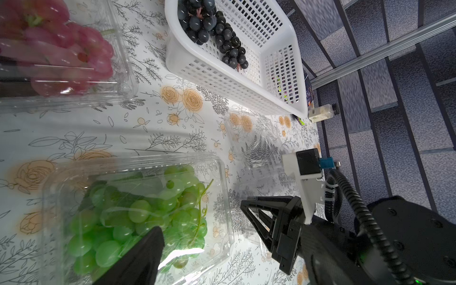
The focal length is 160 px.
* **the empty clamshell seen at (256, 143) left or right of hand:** right
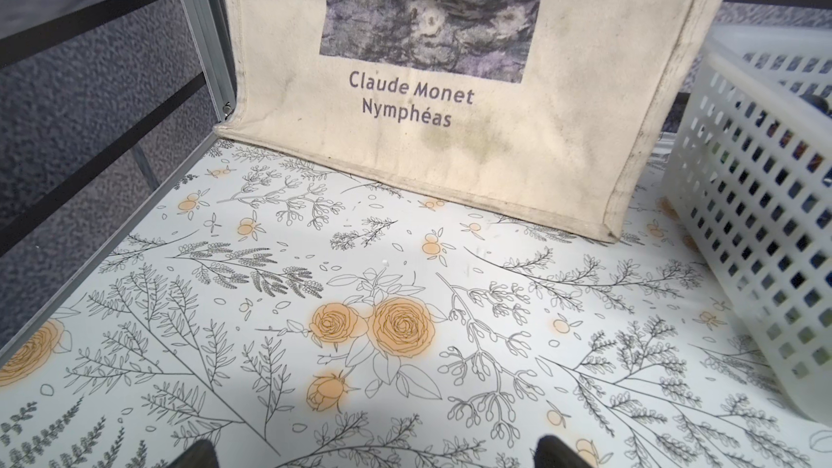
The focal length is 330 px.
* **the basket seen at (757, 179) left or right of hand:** right
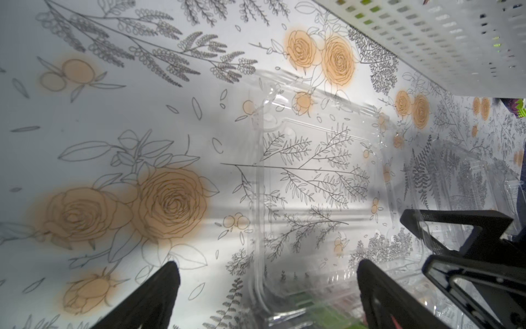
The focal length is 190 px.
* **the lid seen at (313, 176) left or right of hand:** right
